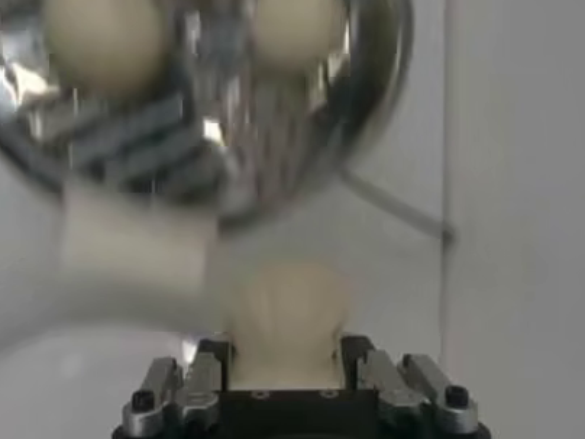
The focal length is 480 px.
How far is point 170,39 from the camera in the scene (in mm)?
335

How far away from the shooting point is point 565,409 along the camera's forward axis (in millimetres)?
568

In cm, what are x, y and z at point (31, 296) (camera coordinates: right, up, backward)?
(-22.8, -6.7, -40.1)

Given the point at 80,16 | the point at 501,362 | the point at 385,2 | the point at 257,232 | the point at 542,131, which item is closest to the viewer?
the point at 80,16

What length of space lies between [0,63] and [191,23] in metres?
0.13

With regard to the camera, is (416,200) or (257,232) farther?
(416,200)

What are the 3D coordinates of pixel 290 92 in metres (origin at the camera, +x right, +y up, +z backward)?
(-0.002, 0.093, -0.356)

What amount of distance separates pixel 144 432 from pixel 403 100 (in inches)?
20.05

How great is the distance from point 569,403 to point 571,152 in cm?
30.8

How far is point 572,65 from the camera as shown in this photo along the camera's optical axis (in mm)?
661

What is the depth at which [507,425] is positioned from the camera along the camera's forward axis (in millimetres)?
537

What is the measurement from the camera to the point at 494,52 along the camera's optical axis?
61.6 cm

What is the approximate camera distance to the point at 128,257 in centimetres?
25.1

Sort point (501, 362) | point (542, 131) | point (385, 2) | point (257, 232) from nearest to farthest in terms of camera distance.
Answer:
point (385, 2), point (257, 232), point (501, 362), point (542, 131)

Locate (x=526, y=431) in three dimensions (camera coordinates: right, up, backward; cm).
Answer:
(26.1, -23.7, -54.4)

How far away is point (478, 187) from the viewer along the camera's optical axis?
0.58m

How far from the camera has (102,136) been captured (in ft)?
1.01

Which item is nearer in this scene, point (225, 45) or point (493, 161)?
point (225, 45)

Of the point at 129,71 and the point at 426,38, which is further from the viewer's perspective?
the point at 426,38

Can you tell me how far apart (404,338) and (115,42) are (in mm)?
399

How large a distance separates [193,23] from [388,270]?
0.32 meters

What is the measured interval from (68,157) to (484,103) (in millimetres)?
491

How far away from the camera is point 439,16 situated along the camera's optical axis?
59.4 cm
